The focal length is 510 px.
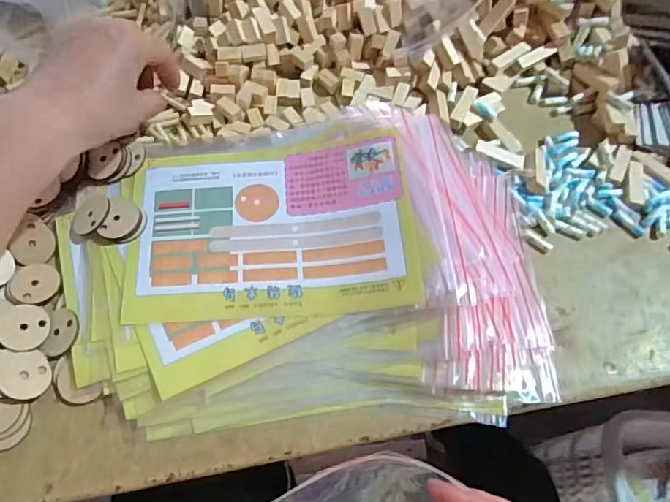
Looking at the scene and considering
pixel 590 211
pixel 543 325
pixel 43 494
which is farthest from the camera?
pixel 590 211

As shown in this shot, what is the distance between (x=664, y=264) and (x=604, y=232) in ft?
0.16

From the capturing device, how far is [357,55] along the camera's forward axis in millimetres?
473

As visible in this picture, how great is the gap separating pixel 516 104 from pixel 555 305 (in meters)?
0.19

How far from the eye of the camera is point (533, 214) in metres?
0.42

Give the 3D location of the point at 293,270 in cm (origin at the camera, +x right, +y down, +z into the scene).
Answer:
(-3.2, 1.5, 37.0)

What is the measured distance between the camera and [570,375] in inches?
14.77

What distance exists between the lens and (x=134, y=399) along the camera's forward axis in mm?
323

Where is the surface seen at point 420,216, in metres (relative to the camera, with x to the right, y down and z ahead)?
(0.057, -0.023, 0.374)

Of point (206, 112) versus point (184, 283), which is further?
point (206, 112)

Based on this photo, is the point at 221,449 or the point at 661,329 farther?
the point at 661,329

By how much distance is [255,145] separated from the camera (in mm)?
420

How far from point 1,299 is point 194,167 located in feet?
0.58

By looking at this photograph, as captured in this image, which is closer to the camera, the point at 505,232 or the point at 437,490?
the point at 437,490

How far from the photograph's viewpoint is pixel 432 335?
1.154 feet

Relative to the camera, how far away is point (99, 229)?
1.200 ft

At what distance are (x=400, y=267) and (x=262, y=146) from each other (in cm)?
15.3

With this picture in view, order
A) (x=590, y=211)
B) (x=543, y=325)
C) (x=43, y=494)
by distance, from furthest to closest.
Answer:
(x=590, y=211) > (x=543, y=325) > (x=43, y=494)

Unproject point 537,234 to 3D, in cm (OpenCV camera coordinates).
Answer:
(15.3, -1.1, 42.0)

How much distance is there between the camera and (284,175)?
405mm

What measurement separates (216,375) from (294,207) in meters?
0.14

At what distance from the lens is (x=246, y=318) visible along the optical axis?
35.2 centimetres

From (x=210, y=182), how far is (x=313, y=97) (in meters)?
0.13
